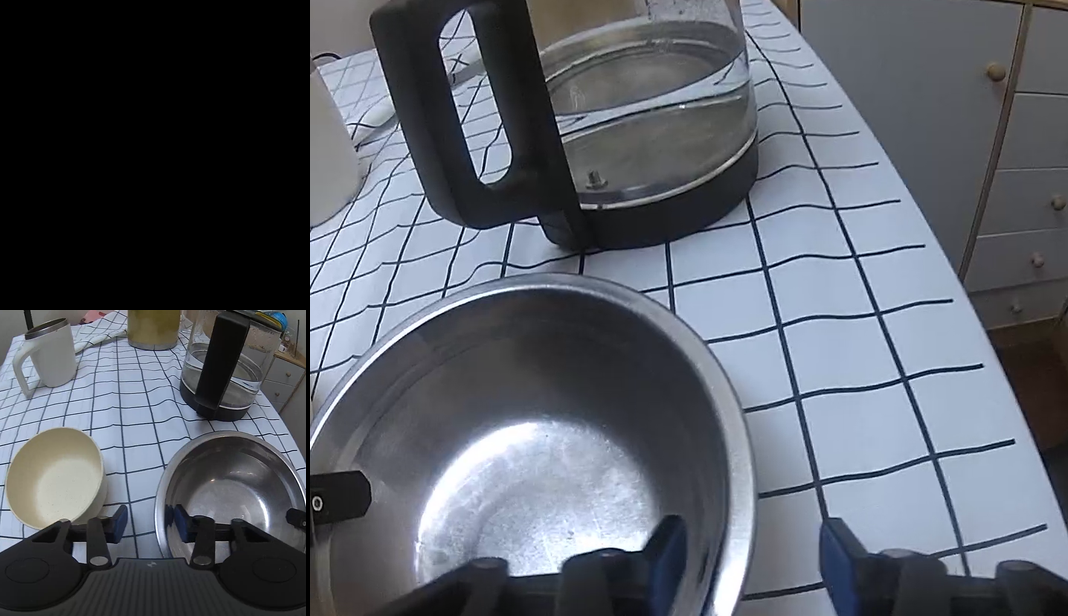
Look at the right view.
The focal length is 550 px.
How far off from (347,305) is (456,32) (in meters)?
0.449

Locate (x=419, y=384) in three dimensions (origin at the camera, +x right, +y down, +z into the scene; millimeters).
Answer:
(-109, 27, 202)

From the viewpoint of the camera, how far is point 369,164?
460 millimetres

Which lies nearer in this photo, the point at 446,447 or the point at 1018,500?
the point at 1018,500

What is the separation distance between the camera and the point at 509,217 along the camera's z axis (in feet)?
0.832

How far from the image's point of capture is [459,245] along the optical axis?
1.122 ft

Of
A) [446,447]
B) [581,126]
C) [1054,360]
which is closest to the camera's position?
[446,447]

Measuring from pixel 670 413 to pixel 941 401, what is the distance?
0.377ft

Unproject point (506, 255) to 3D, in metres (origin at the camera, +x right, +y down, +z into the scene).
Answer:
(-0.108, -0.033, 0.317)

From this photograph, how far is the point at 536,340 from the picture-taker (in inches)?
8.10

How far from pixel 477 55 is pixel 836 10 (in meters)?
0.394

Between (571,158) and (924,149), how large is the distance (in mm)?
588

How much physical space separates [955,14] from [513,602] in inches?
27.47

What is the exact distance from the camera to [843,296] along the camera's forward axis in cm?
25.6

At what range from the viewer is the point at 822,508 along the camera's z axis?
0.626ft

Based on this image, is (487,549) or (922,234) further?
(922,234)

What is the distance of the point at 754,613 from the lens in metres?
0.170

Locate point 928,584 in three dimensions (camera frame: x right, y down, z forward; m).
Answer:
(0.037, 0.043, 0.073)

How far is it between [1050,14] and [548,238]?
2.172 feet

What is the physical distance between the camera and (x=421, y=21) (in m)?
0.170

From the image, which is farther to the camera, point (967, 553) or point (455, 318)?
point (455, 318)

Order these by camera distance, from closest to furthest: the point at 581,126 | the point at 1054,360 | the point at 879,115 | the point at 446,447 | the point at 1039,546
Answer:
the point at 1039,546, the point at 446,447, the point at 581,126, the point at 879,115, the point at 1054,360

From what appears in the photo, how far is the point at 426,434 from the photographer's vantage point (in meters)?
0.200
